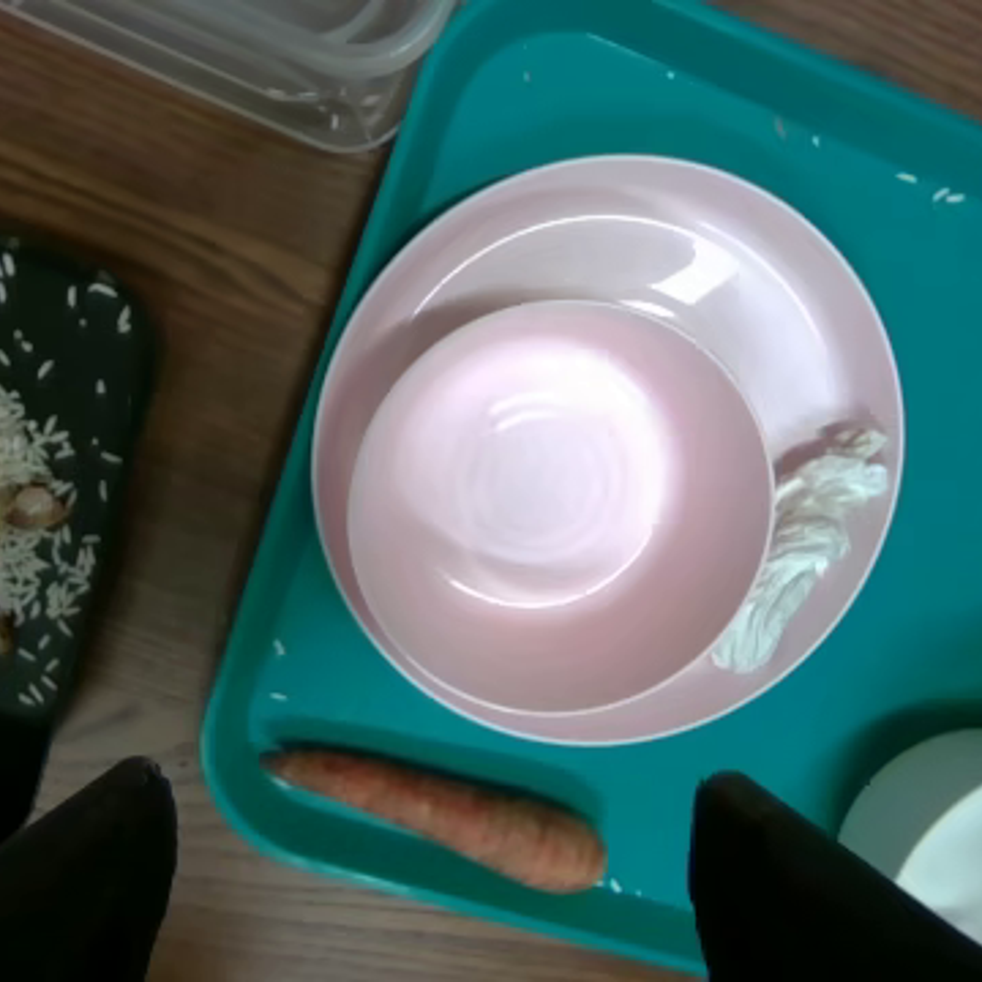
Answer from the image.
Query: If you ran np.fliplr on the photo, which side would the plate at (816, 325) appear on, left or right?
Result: left
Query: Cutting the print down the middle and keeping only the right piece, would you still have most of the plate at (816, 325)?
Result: yes
